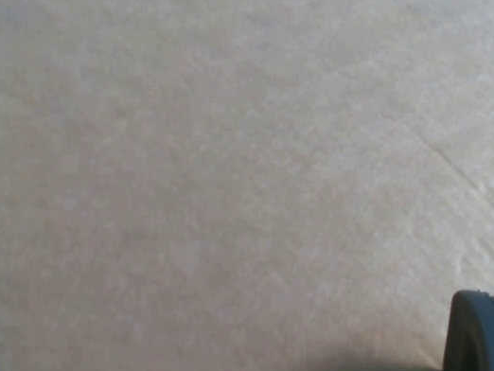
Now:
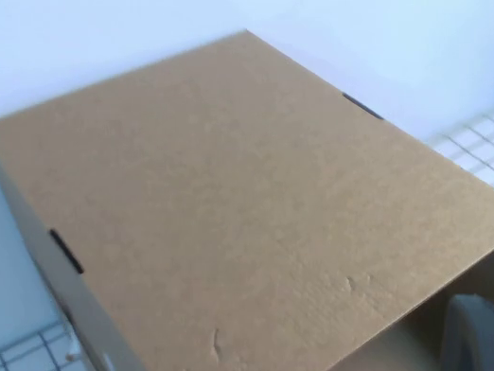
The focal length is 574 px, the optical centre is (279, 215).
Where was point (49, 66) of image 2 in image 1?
out of view
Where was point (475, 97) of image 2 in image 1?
out of view
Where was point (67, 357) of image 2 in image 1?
out of view
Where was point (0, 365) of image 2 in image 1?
out of view
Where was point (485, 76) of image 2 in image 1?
out of view
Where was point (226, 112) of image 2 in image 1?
out of view
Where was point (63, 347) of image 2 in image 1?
out of view
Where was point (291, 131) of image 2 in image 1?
out of view
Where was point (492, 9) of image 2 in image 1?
out of view
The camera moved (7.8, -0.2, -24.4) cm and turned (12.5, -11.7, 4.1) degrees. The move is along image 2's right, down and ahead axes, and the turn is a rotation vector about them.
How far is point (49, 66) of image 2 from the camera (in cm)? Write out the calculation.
In image 1: out of view, so can't triangulate
Depth by eye ≈ 42.7 cm
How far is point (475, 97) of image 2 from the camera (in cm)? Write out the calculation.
In image 1: out of view, so can't triangulate
Depth by eye ≈ 82.2 cm
